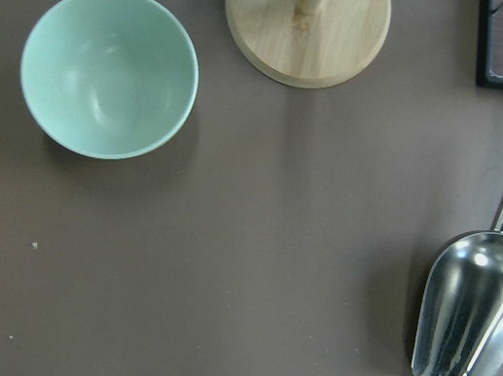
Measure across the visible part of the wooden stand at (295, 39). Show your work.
Actual size ≈ 13.4 cm
Opposite edges: (235, 39), (383, 39)
Apparent size = 383 - 235 = 148 px
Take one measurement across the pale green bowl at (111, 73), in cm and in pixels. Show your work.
Actual size ≈ 13.3 cm
Opposite edges: (21, 74), (197, 74)
Apparent size = 197 - 21 = 176 px
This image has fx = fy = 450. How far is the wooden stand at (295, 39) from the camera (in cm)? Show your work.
Depth = focal length × actual size / apparent size = 450 × 13.4 / 148 = 40.7 cm
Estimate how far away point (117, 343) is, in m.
0.393
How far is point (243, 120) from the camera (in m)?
0.407
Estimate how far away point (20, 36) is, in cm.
39.8
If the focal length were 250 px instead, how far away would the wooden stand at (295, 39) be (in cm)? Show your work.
Depth = focal length × actual size / apparent size = 250 × 13.4 / 148 = 22.6 cm
